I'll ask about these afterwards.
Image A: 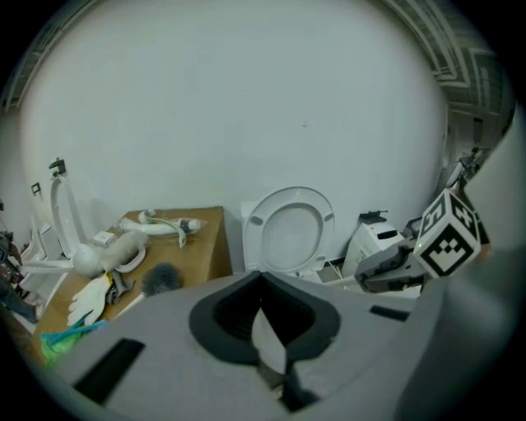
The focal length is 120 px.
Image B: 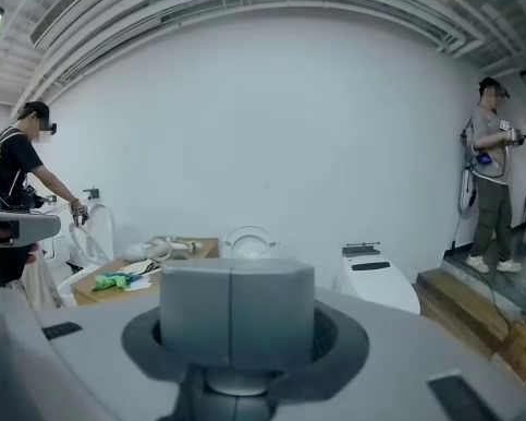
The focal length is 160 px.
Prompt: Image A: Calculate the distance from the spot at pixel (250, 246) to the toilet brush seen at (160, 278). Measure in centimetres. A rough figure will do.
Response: About 27 cm

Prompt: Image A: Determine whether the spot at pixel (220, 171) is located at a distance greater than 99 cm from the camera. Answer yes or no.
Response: No

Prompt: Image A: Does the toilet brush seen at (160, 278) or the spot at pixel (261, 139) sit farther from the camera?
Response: The spot at pixel (261, 139)

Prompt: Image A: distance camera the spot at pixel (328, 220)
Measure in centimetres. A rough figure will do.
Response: About 43 cm

